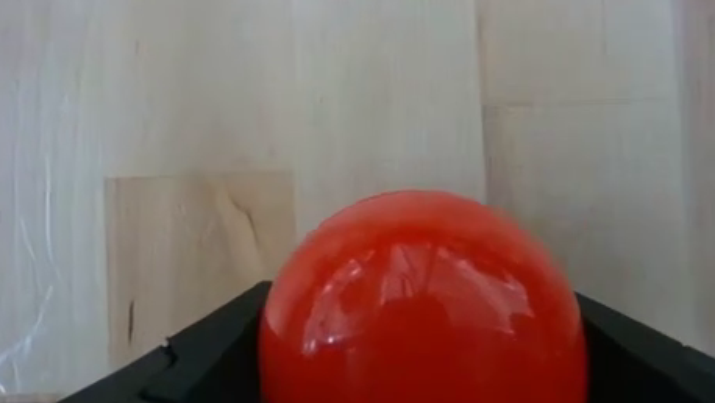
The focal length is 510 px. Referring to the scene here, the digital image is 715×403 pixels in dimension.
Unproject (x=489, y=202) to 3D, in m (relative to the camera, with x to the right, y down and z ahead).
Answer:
(0.033, 0.000, 0.128)

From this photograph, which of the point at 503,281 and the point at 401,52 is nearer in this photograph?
the point at 503,281

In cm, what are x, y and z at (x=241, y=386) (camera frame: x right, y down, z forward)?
(-1.9, 3.0, 8.0)

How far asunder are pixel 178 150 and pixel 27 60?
0.044 metres

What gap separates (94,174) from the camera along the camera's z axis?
0.411 feet

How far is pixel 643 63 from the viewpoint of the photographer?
0.131m

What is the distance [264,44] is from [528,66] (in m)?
0.067

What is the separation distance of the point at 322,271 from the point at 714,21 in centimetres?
12.6

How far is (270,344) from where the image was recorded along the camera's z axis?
0.269ft

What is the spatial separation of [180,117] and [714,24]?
0.461ft

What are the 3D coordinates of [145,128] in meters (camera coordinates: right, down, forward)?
(-0.053, -0.018, 0.126)

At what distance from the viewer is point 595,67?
0.429 ft

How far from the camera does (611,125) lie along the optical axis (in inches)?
5.12

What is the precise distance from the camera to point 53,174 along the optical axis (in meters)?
0.125

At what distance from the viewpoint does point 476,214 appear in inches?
3.40

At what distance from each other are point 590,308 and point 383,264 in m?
0.040

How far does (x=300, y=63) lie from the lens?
0.128 m

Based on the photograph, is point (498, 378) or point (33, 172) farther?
point (33, 172)

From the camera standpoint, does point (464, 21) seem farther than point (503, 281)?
Yes

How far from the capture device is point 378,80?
129 mm

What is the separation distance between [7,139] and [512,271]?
0.123 m
